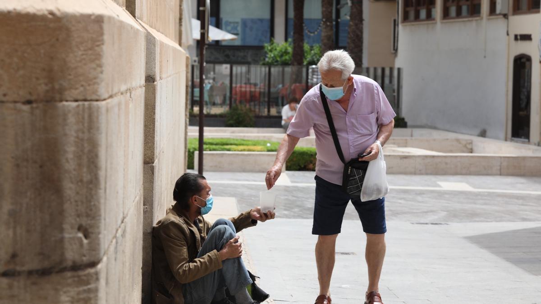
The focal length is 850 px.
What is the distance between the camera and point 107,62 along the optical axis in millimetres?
2273

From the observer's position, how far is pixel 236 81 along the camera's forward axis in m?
26.5

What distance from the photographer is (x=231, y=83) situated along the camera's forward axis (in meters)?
26.3

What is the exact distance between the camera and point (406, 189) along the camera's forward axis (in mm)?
12594

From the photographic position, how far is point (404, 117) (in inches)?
1142

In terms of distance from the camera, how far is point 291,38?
4200cm

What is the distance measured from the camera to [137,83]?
324cm

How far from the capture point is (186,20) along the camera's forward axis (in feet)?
35.7

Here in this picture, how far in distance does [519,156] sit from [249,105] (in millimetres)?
12828

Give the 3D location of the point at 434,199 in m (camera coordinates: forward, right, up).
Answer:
(11.82, 2.30, -0.67)

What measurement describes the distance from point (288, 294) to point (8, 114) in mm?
3758

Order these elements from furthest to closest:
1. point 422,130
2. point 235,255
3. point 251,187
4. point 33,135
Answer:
point 422,130
point 251,187
point 235,255
point 33,135

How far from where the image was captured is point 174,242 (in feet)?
14.2

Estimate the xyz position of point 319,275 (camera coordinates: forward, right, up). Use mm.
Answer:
(5215, 302, -765)

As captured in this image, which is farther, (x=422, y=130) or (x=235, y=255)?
(x=422, y=130)

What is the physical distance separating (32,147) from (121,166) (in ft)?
1.75

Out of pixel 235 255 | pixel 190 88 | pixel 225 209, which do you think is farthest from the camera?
pixel 190 88

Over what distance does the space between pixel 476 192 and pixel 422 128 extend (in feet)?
36.2

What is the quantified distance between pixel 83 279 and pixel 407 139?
17.0 m

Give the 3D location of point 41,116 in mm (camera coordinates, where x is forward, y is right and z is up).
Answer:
(2107, -570, 88)

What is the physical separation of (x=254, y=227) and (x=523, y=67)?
1360 centimetres

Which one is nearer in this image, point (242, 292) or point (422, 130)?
point (242, 292)

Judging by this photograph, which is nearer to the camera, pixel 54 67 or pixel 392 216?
pixel 54 67
